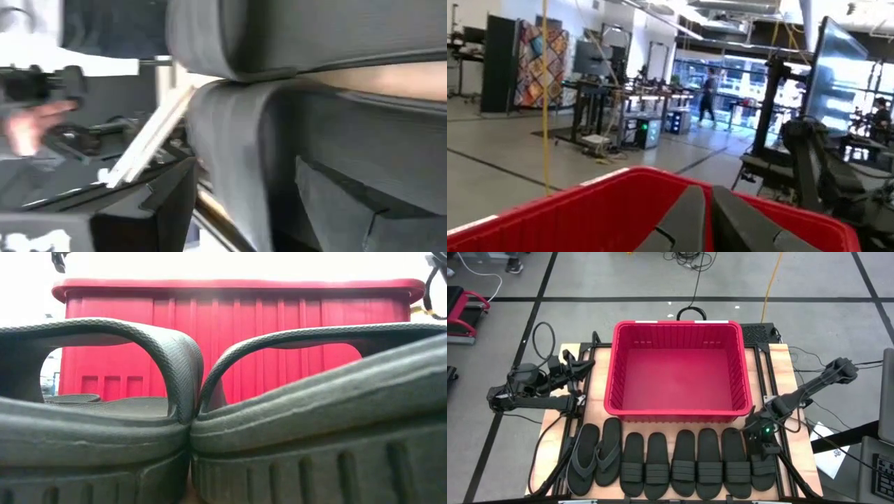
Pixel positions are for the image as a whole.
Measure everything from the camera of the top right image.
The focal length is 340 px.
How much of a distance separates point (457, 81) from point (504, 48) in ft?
4.036

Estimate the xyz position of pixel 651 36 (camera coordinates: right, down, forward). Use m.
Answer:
(-0.305, -1.482, 5.741)

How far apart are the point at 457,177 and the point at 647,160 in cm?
211.4

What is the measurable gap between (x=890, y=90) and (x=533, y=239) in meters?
5.695

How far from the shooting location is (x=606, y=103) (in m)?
4.812

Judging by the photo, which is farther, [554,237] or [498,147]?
[498,147]

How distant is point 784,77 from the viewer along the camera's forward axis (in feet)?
4.350

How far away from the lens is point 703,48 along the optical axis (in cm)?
568.2

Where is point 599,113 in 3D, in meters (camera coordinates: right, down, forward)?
(-0.967, -0.165, 4.742)

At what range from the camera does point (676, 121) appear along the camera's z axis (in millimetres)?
5938

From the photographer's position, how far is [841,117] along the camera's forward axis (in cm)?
156.3

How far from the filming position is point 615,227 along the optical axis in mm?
651

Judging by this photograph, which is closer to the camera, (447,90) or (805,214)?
(805,214)

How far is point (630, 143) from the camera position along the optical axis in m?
4.917

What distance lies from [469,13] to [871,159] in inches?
241.27

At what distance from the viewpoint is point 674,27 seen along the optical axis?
5.711 meters

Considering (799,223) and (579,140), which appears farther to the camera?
(579,140)
